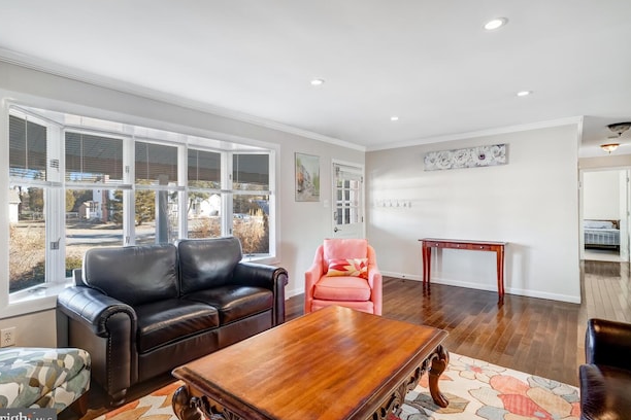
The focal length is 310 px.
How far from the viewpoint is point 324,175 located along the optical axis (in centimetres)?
513

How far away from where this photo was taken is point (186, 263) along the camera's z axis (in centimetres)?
302

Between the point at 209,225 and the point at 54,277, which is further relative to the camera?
the point at 209,225

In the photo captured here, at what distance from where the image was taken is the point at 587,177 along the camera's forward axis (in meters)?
8.86

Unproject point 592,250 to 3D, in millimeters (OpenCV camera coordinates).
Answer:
(7408, 1093, 8386)

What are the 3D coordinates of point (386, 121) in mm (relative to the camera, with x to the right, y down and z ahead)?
(972, -1212, 4323)

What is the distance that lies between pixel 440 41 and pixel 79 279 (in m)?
3.27

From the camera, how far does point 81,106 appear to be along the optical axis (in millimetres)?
2672

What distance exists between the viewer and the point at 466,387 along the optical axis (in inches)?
84.8

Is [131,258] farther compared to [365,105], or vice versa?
[365,105]

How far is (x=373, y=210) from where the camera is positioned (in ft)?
19.9

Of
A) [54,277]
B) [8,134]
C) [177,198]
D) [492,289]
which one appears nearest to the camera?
[8,134]

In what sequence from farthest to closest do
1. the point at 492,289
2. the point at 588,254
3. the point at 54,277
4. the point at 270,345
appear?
the point at 588,254 → the point at 492,289 → the point at 54,277 → the point at 270,345

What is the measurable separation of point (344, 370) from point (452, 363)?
147 cm

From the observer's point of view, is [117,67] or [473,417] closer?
[473,417]

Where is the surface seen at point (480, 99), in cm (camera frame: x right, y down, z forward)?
(180, -120, 341)

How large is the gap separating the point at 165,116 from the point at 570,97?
13.9 ft

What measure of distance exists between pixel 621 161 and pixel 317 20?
26.1ft

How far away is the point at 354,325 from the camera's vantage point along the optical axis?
81.0 inches

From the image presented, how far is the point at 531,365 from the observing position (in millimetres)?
2453

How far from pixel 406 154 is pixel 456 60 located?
10.4ft

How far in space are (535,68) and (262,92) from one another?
8.01ft

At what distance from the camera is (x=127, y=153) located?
310 cm
